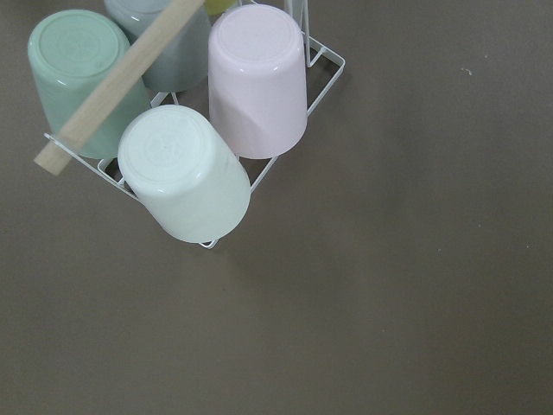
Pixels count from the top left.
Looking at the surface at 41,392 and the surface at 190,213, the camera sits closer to the surface at 190,213.
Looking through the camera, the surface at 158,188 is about 214 millimeters away.
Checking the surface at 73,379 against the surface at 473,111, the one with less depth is the surface at 73,379.
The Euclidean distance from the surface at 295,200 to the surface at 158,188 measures 183 millimeters.
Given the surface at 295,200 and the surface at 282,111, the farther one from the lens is the surface at 295,200.
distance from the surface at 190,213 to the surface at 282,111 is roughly 87 millimeters
